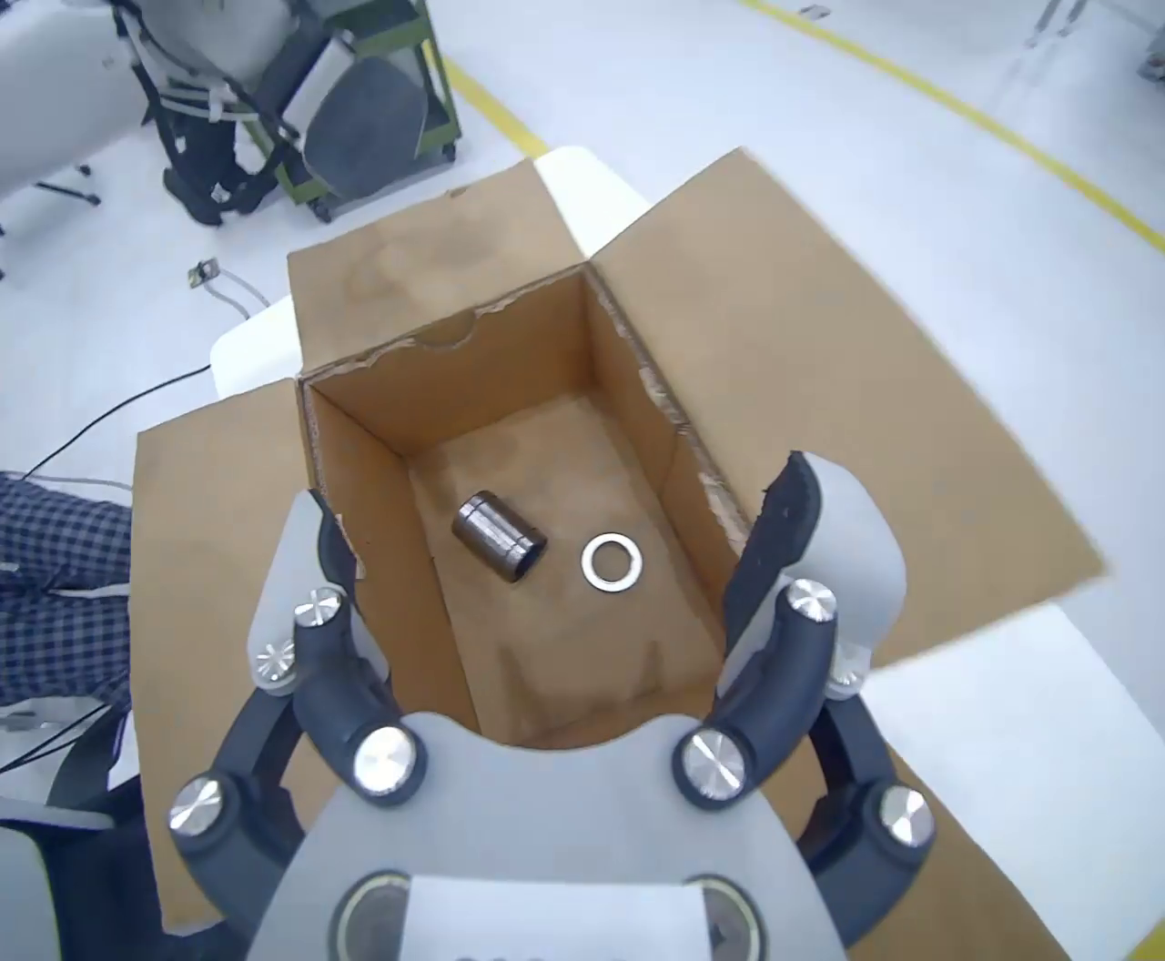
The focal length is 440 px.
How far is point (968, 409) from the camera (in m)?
0.189
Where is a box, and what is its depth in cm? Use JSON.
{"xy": [363, 429], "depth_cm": 37.1}
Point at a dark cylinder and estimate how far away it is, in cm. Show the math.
Position in the image: (498, 535)
Edges: (478, 558), (516, 512)
Size in pixels = sqrt((516 - 478)^2 + (558 - 512)^2) = 60 px
Actual size ≈ 4.9 cm
Distance = focal length * actual size / size in pixels = 440 * 4.9 / 60 = 35.9 cm
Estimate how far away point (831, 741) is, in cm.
7.4
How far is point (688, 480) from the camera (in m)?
0.282
